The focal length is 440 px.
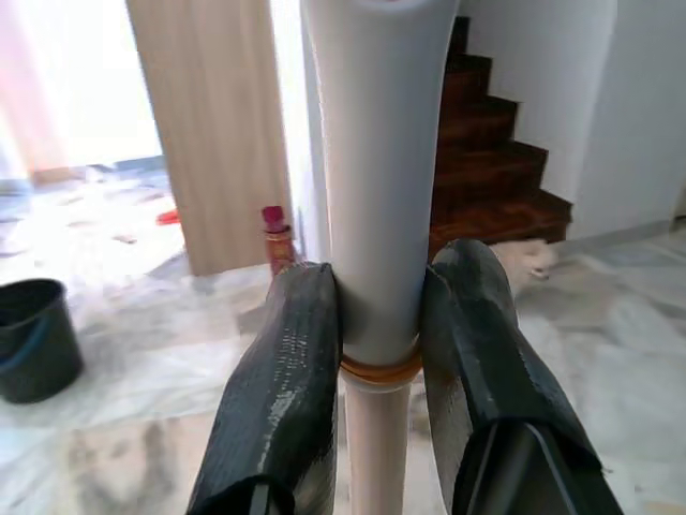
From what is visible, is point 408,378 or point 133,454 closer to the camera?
point 408,378

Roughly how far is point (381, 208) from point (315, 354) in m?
0.03

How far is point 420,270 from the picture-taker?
8.7 centimetres

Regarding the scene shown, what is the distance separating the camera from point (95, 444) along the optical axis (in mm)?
1012

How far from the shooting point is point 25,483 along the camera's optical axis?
94.0 centimetres

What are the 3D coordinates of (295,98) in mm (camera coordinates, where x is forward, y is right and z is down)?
(1237, -150, -452)

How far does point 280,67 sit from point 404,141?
4.693 feet

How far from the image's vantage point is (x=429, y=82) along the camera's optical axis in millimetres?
68

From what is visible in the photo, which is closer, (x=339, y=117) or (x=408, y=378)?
(x=339, y=117)

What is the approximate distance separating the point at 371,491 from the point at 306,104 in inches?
43.67

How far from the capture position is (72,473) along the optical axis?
95.3cm

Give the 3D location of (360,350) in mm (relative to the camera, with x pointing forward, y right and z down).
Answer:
(95, 3, 20)

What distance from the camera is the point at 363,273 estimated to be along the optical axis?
0.08 metres

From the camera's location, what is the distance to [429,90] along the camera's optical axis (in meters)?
0.07

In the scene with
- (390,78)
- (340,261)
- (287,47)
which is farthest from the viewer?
(287,47)

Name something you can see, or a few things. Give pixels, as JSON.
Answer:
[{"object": "black bucket", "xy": [36, 354]}]

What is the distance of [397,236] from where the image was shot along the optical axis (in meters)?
0.08

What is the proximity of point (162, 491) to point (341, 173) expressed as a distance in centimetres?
105.3
